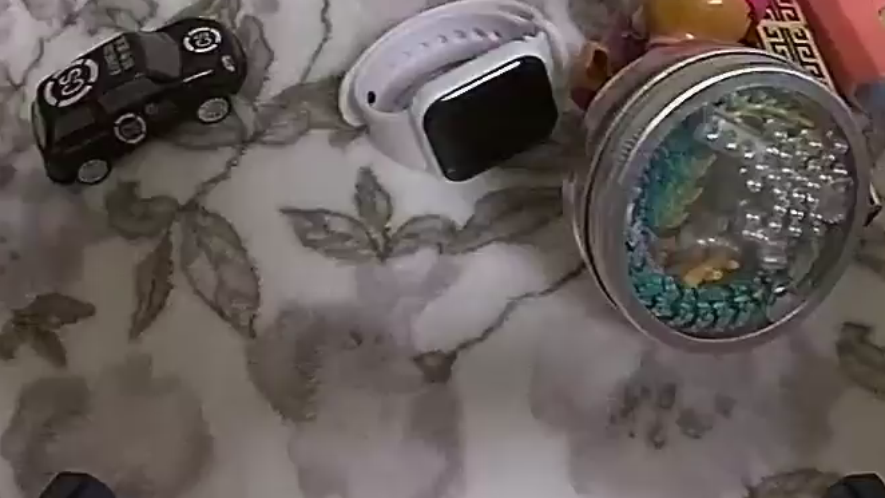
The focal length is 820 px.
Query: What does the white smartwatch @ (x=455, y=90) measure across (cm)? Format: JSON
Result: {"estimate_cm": 5.8}
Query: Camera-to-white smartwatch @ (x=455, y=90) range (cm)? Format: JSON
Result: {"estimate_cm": 20.5}
